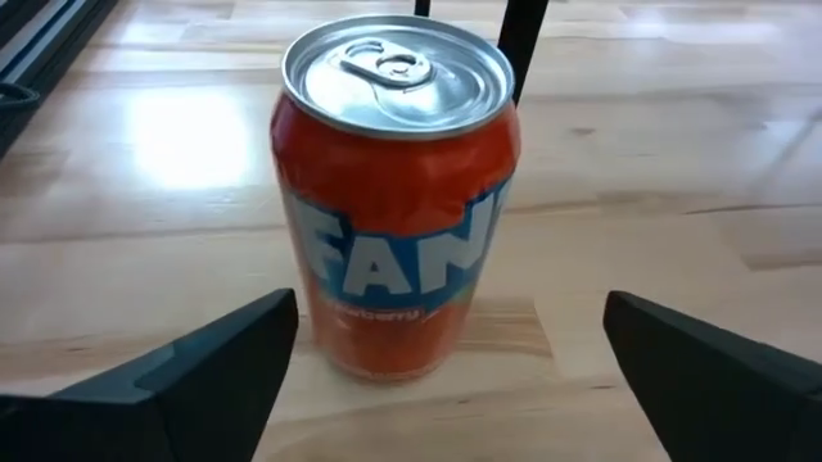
the Fanta can z-depth: 98 mm
Wrist image vertical direction from the gripper's centerline for the Fanta can: up
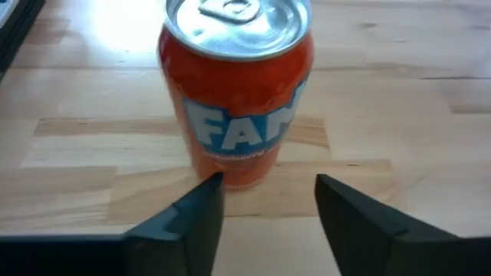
the Fanta can at pixel (238, 84) z-depth: 89 mm
Wrist image vertical direction from the gripper's centerline for the Fanta can at pixel (238, 84): up
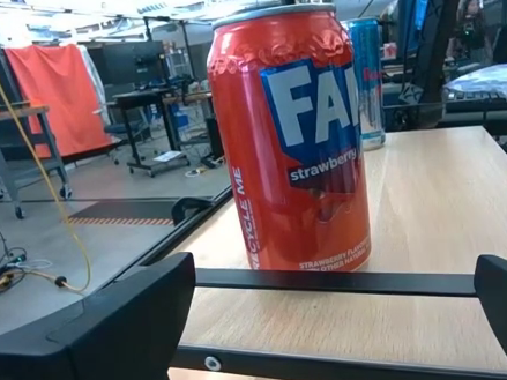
the red can at pixel (290, 139) z-depth: 176 mm
Wrist image vertical direction from the gripper's centerline for the red can at pixel (290, 139): up
